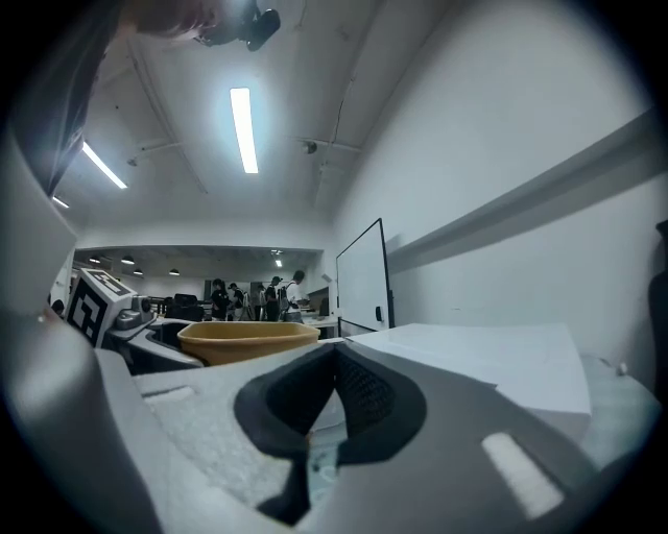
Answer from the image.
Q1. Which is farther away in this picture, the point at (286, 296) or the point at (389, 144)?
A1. The point at (286, 296).

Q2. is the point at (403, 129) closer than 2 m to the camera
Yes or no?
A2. Yes.

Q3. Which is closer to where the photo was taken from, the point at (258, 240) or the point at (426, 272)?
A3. The point at (426, 272).

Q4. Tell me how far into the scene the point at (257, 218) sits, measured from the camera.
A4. 3.03 m.

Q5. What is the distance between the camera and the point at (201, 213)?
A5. 2.74 m.

